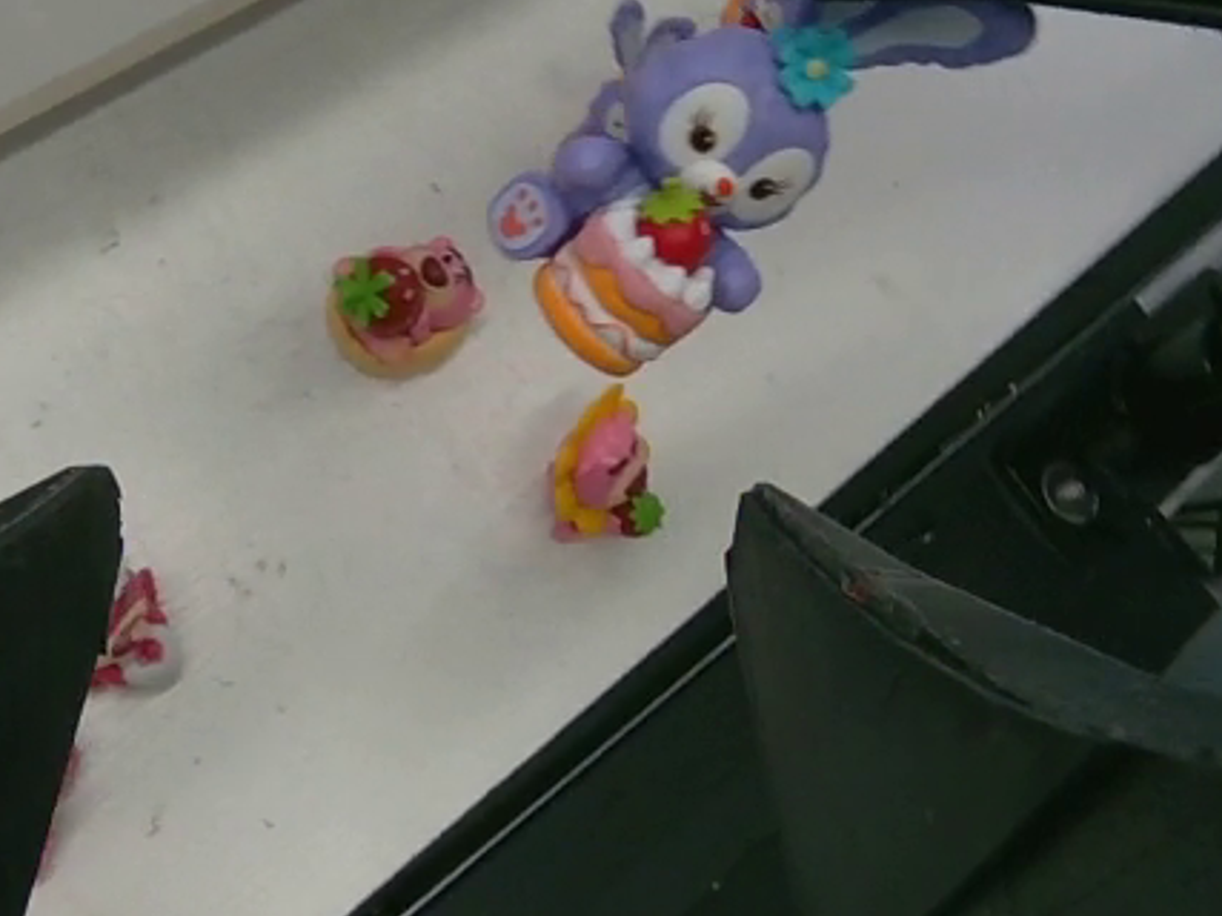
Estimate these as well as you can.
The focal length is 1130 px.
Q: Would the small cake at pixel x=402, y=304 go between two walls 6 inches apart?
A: Yes
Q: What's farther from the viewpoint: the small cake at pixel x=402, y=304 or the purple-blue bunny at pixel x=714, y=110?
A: The small cake
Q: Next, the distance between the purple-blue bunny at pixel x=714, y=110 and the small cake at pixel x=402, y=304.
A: ~10 inches
